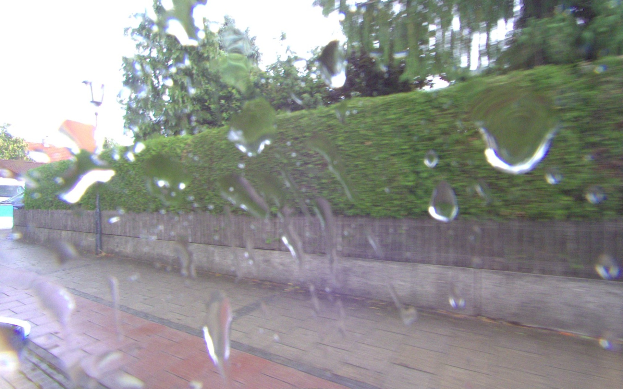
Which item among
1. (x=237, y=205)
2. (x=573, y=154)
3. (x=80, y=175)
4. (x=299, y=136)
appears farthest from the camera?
(x=80, y=175)

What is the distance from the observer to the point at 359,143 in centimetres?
415

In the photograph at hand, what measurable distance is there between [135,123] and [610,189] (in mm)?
11025

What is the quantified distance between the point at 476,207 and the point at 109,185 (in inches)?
315

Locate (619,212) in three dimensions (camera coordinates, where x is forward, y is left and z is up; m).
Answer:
(2.91, -2.81, -0.11)

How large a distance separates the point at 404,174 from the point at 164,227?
5.10 metres

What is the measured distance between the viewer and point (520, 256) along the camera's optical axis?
130 inches

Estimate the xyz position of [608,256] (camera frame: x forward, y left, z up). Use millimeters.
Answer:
(3487, -3252, -594)

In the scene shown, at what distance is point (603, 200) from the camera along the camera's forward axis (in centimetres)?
296

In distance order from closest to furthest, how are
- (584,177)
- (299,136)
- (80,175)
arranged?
(584,177), (299,136), (80,175)

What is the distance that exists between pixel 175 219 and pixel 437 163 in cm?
510

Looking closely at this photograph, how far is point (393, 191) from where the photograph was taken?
3.95 metres

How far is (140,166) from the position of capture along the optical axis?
6921 millimetres

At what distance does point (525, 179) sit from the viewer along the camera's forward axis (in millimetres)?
3210

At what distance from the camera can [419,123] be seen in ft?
12.2

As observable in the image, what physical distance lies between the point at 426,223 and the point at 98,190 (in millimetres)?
7787

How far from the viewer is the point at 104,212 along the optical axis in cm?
801

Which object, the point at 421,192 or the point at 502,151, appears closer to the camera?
the point at 502,151

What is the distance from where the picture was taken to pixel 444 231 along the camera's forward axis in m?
3.67

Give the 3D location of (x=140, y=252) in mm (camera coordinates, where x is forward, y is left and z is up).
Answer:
(6969, 3737, -1089)

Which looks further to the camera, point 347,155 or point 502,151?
point 347,155

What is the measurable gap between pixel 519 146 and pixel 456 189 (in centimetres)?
72

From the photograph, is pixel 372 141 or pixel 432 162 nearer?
pixel 432 162
